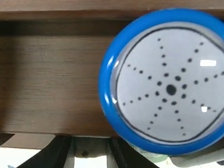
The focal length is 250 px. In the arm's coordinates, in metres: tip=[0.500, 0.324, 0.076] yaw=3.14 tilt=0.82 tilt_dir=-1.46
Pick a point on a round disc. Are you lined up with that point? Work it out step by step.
Round disc: at (174, 80)
Going straight down, the gripper lands at: (90, 132)
Gap right in the image: about 0.032 m
Gap up in the image: about 0.029 m
Image right, in the arm's axes = (cos(yaw), sin(yaw)) = (cos(3.14), sin(3.14)) = (-1.000, 0.002)
Image up, in the arm's axes = (-sin(yaw), cos(yaw)) = (-0.002, -1.000)
Move = gap right * image right + gap up * image up = 0.032 * (-1.000, 0.002) + 0.029 * (-0.002, -1.000) = (-0.032, -0.029) m
New position = tip + move = (0.500, 0.324) + (-0.032, -0.029) = (0.468, 0.295) m
Distance to move = sqrt((-0.032)^2 + (-0.029)^2) = 0.043 m
Lined up (within 0.02 m)? 0.043 >= 0.02, so no
